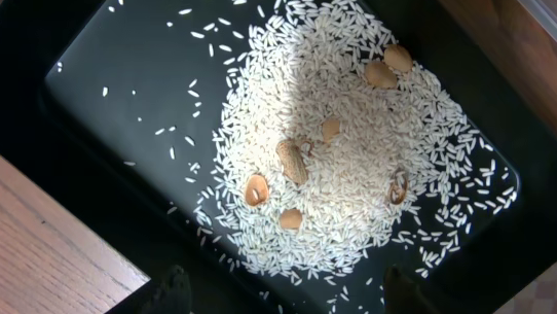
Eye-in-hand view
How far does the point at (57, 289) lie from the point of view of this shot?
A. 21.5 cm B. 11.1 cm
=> A
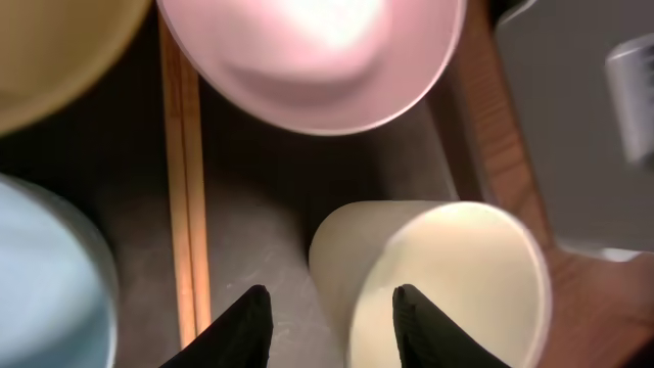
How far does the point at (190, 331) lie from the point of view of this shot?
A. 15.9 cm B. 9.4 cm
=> A
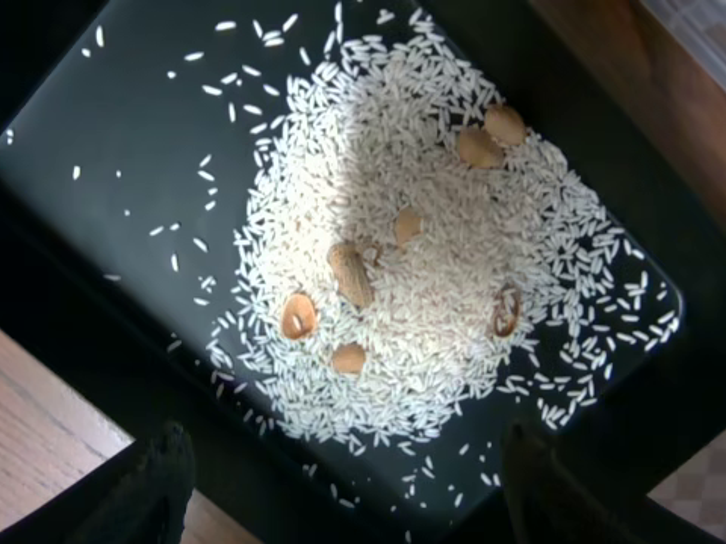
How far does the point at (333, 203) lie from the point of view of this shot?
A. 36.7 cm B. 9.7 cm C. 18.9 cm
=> C
